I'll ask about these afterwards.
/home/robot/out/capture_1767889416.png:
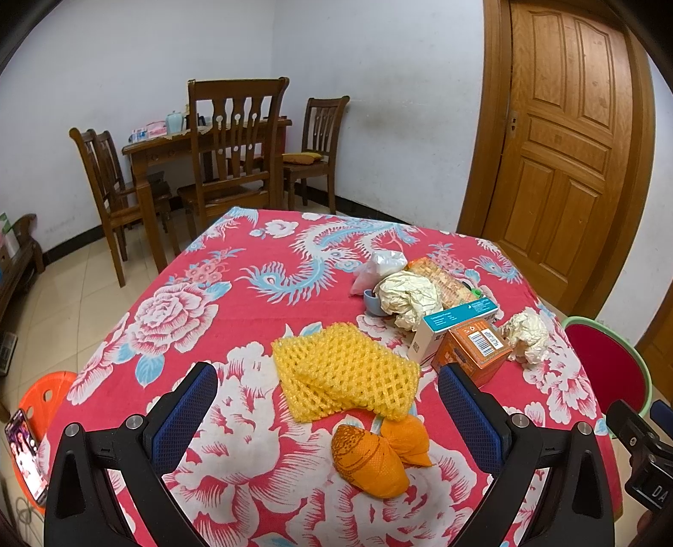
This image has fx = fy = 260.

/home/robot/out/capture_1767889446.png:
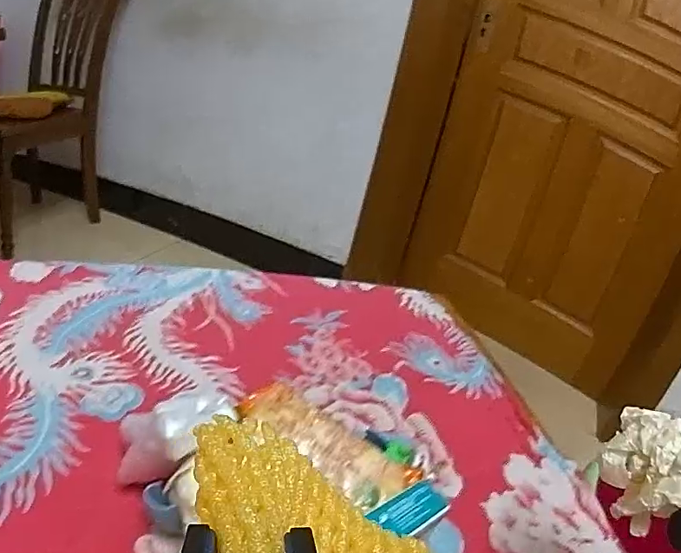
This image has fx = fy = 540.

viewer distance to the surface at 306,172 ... 1.542 meters
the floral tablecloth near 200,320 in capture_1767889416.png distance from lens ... 0.246 meters
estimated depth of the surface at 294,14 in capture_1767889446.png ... 1.388 meters
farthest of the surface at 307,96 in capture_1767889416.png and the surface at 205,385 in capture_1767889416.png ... the surface at 307,96 in capture_1767889416.png
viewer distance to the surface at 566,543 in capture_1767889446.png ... 0.281 meters
